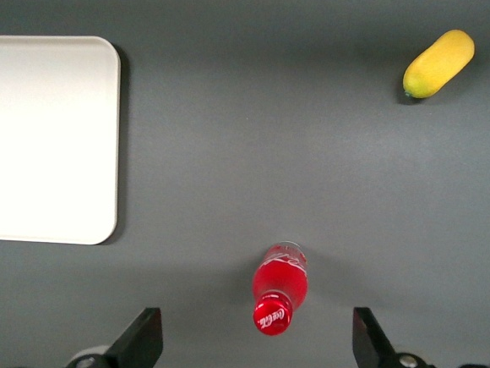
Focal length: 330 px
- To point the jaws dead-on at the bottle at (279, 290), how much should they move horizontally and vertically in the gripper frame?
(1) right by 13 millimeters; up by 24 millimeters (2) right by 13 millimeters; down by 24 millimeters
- 2
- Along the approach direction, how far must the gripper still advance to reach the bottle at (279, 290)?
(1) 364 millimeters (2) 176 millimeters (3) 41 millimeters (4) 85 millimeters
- 4
